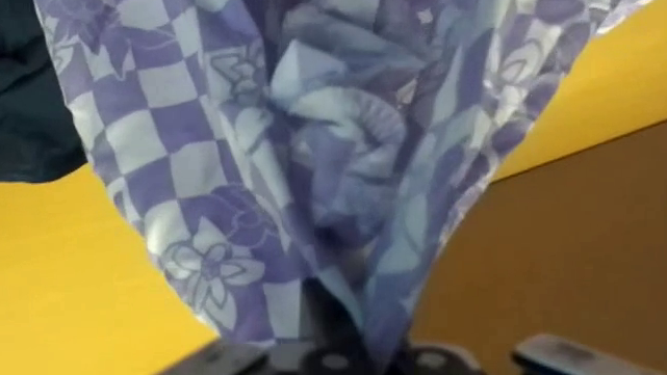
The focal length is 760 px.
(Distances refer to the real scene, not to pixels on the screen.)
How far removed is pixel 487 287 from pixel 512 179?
12.9 centimetres

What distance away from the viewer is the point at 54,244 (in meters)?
0.779

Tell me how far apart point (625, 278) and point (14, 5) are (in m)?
0.587

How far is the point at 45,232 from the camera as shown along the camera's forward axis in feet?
2.502

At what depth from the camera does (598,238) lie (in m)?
0.786

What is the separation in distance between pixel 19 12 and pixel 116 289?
0.452 meters

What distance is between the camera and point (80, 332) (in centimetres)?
91.0

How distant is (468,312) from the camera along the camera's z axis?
30.31 inches

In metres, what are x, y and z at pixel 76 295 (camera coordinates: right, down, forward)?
(-0.298, 0.125, 0.850)

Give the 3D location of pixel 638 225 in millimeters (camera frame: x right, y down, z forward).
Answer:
(287, 39, 784)

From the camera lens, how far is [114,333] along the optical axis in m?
0.923

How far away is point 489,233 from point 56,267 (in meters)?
0.464

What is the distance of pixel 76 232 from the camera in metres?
0.772

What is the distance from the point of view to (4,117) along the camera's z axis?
521 millimetres

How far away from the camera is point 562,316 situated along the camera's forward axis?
0.747 meters

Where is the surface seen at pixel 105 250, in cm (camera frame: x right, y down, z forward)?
(-24.7, 6.8, 80.4)

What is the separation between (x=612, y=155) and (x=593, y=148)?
20mm
